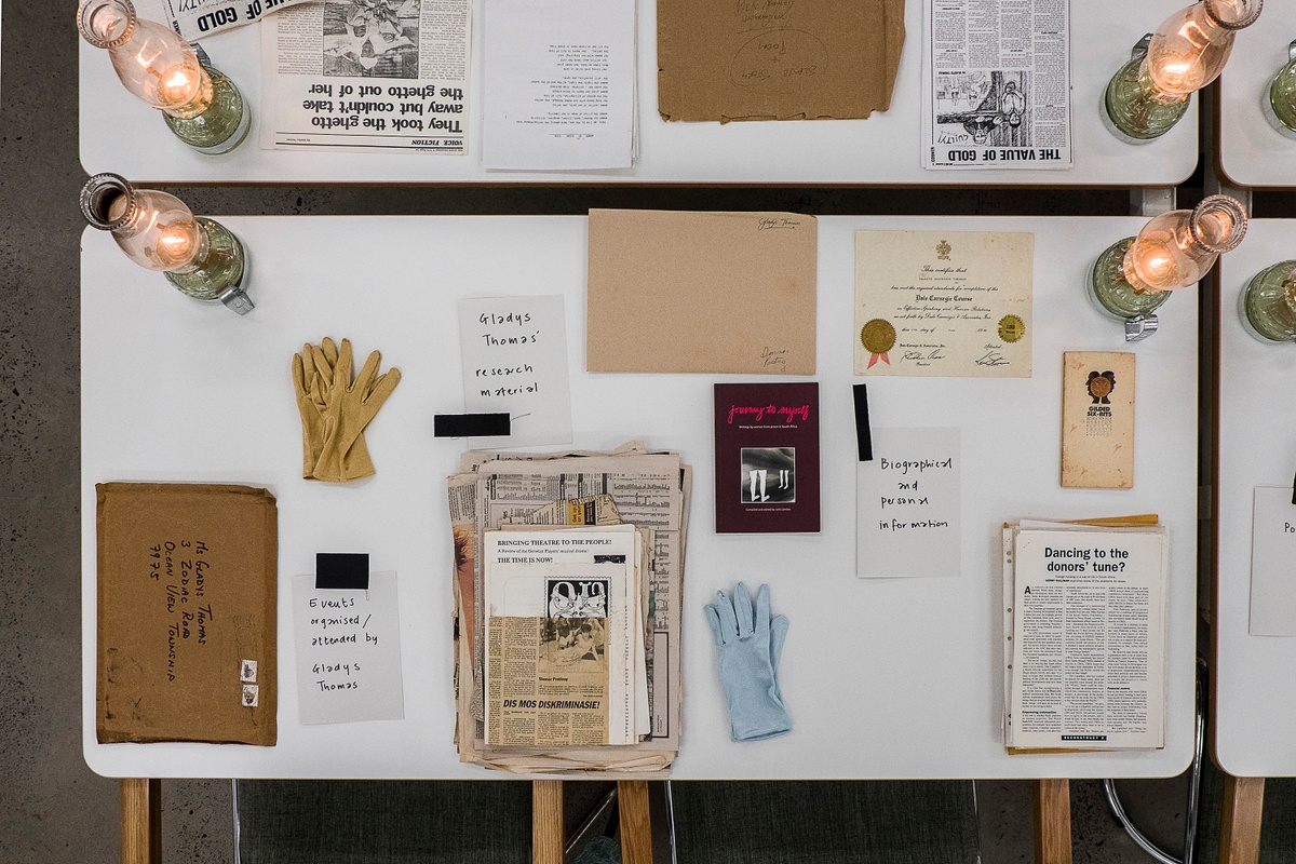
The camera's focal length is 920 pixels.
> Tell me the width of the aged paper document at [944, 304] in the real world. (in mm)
My estimate is 246 millimeters.
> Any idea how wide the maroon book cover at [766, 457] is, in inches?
Somewhere near 5.7 inches.
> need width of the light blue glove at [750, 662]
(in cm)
Something like 9.0 centimeters.
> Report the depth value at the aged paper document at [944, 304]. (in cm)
It's 129.2 centimeters away.
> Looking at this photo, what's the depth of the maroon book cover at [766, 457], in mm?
I'd say 1306 millimeters.
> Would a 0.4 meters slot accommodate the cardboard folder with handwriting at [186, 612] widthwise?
yep
